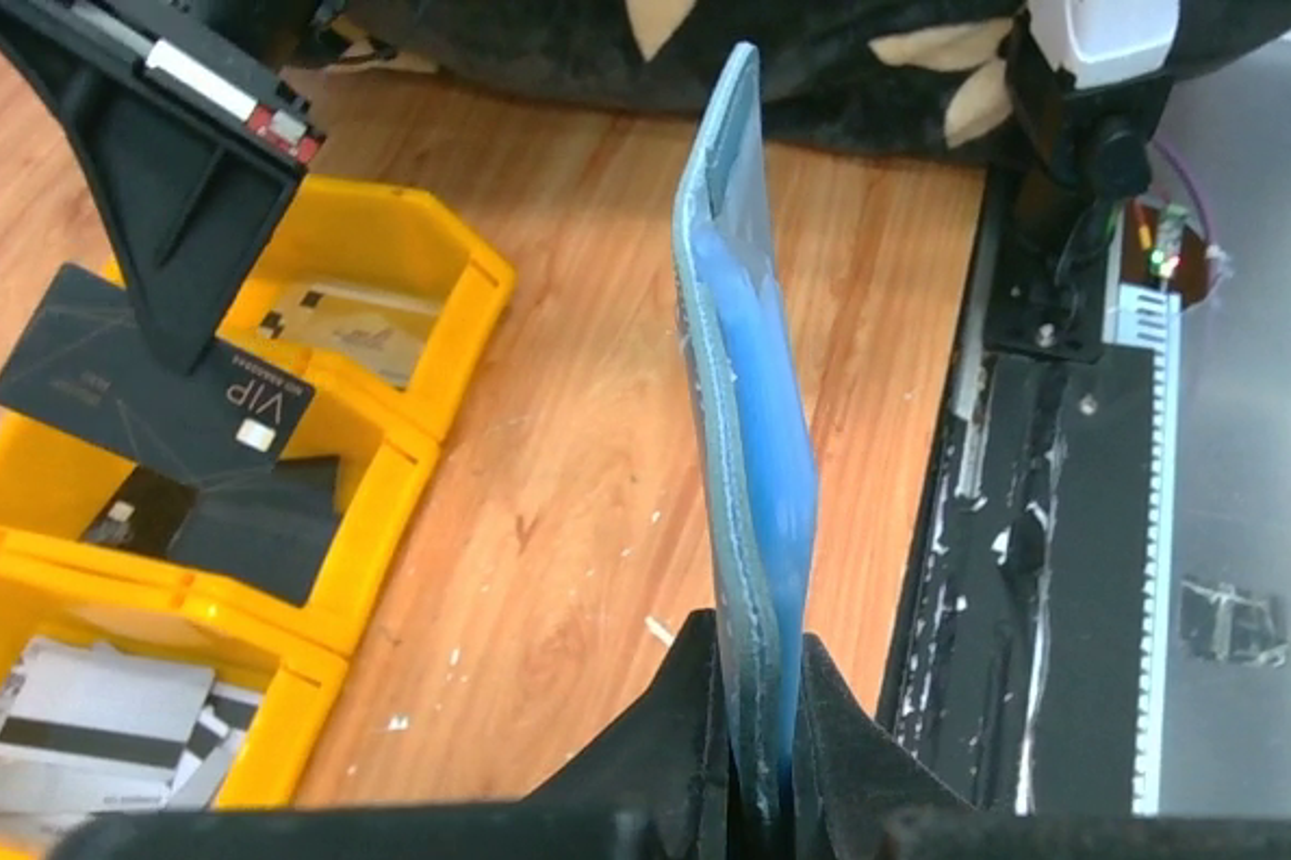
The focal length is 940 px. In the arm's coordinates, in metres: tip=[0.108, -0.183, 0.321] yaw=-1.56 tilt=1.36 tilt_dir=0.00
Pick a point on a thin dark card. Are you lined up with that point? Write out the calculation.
Thin dark card: pixel (198, 424)
Where the gripper would land if it went straight down: (769, 647)
Offset right in the image ~ -0.206 m
Offset up in the image ~ 0.133 m
Image right, in the arm's axes = (cos(yaw), sin(yaw)) = (cos(-1.56), sin(-1.56)) = (0.011, -1.000)
Image up, in the arm's axes = (-sin(yaw), cos(yaw)) = (1.000, 0.011)
Move = offset right * image right + offset up * image up = -0.206 * (0.011, -1.000) + 0.133 * (1.000, 0.011) = (0.131, 0.207) m
Target = tip + move = (0.108, -0.183) + (0.131, 0.207) = (0.239, 0.024) m
Distance to move = sqrt(0.131**2 + 0.207**2) = 0.245 m
Lined up (within 0.02 m)? 0.245 >= 0.02, so no
